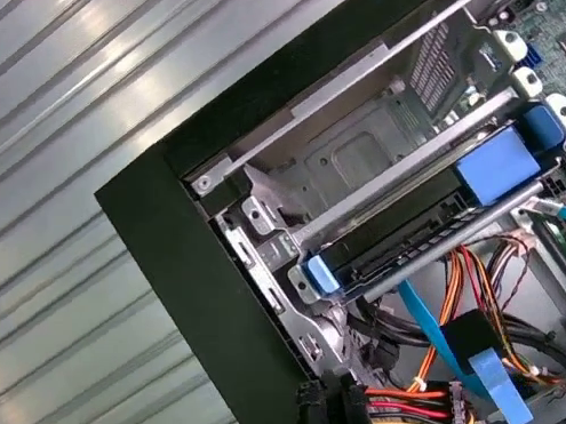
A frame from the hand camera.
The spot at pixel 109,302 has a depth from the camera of 37.8 centimetres.
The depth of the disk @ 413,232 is 18.8 centimetres.
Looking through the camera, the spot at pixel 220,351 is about 18.1 centimetres away.
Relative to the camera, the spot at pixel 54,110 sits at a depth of 39.0 centimetres.
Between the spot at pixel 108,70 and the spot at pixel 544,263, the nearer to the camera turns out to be the spot at pixel 544,263.
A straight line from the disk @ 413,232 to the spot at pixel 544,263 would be 18.2 centimetres long.
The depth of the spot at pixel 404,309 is 33.2 centimetres.
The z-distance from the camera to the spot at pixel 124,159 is 37.9 centimetres.
